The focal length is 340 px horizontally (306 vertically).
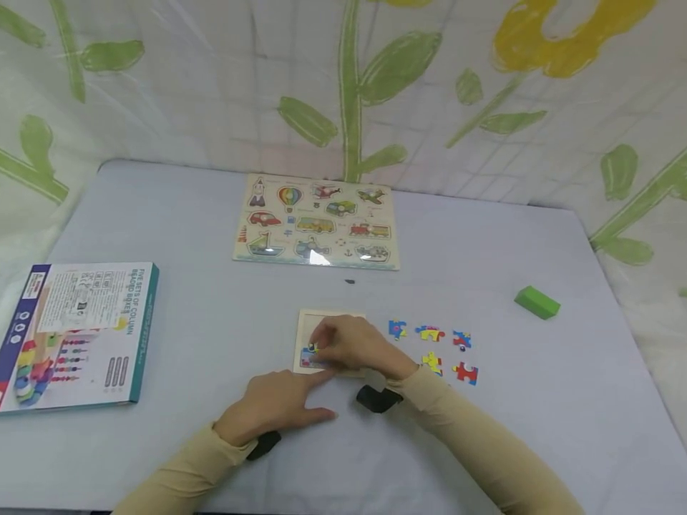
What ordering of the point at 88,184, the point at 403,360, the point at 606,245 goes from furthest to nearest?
the point at 606,245 > the point at 88,184 > the point at 403,360

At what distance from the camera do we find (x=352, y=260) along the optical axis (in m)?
0.608

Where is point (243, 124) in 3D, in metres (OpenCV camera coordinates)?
(-0.170, -0.249, 0.563)

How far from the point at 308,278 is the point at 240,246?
0.442 feet

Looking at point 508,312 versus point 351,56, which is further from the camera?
point 508,312

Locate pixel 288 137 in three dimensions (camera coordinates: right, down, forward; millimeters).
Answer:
(-98, -233, 590)

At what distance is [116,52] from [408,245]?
559 mm

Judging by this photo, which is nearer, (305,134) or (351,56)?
(351,56)

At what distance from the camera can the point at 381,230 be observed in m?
0.656

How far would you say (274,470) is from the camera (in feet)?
1.398

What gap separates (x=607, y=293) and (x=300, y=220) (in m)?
0.594

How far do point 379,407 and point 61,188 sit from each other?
619 mm

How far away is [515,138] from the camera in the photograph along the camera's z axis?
1.951 feet

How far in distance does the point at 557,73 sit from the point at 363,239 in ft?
1.279

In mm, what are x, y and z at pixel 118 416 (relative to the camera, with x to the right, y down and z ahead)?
(-276, 216, 401)

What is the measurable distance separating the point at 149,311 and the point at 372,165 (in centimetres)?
47.3

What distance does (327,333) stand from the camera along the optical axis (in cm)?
50.8

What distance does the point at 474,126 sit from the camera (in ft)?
1.878

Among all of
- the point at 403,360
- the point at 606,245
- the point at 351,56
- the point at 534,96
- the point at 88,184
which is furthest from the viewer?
the point at 606,245

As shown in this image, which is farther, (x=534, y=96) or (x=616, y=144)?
(x=616, y=144)

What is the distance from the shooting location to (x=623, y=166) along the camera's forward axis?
0.651m

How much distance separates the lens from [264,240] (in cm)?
59.7

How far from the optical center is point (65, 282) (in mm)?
465
